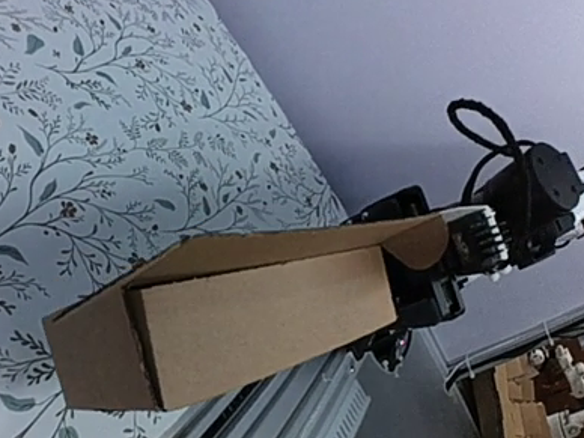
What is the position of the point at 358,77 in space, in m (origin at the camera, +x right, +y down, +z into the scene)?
(0.114, -0.233, 0.825)

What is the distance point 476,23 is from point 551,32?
121 mm

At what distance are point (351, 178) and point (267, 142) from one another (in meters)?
0.202

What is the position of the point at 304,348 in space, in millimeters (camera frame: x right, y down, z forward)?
(7, 63, 245)

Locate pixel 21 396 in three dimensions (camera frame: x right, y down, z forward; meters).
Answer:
(-0.165, 0.111, 0.273)

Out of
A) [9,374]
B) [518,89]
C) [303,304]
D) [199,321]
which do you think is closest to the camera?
[199,321]

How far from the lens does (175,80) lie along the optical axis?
1.988 ft

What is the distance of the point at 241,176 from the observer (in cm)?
62.3

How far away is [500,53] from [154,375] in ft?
2.430

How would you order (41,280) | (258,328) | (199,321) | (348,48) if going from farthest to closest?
(348,48)
(41,280)
(258,328)
(199,321)

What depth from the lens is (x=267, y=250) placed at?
0.227m

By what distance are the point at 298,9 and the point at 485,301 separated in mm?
594

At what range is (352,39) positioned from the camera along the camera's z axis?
2.669 ft

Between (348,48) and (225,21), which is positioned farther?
(225,21)

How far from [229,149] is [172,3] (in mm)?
267

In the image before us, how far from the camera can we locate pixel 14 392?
0.270 m

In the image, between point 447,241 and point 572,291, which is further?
point 572,291

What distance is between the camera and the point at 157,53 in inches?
23.73

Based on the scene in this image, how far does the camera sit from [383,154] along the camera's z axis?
84.3 centimetres

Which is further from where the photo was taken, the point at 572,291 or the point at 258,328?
the point at 572,291

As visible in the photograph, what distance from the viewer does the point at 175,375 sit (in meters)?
0.187

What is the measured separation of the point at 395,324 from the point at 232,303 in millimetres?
170

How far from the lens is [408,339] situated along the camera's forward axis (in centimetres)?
79.6
